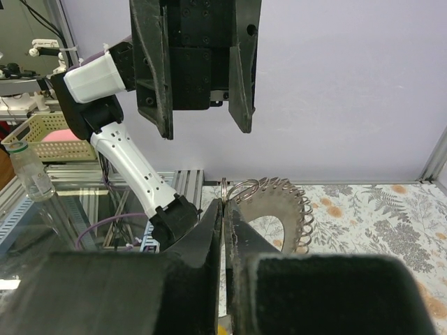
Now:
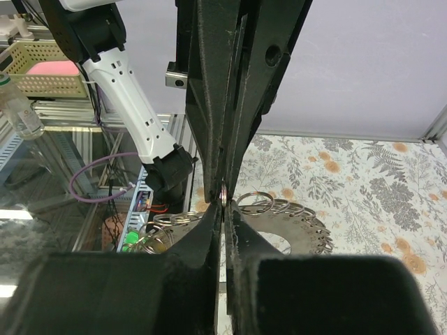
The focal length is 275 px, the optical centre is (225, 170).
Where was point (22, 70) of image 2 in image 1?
[37, 138]
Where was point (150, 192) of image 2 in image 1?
[156, 246]
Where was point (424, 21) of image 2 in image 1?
[398, 76]
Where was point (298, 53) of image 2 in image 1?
[289, 108]
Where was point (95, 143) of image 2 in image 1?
[101, 204]
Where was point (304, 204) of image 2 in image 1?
[311, 250]
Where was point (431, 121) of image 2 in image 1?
[424, 162]
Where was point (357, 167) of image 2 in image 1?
[360, 211]
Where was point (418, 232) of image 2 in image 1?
[432, 273]
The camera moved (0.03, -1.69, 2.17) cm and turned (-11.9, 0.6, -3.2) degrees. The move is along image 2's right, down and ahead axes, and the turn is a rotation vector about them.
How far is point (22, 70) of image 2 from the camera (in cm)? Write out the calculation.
Same point in image 1: (37, 138)
Lens distortion: small
Corrected for the turn = (37, 138) rotated by (11.9, -0.6, 3.2) degrees = (27, 66)
Parallax in x = 27 - 22 = 5 px, too small to triangulate
Depth by eye ~ 91.7 cm
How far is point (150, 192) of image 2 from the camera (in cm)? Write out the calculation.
Same point in image 1: (156, 246)
Lens distortion: small
Corrected for the turn = (156, 246) rotated by (11.9, -0.6, 3.2) degrees = (153, 183)
Parallax in y = 183 - 192 = -9 px, too small to triangulate
Depth by eye ~ 63.5 cm
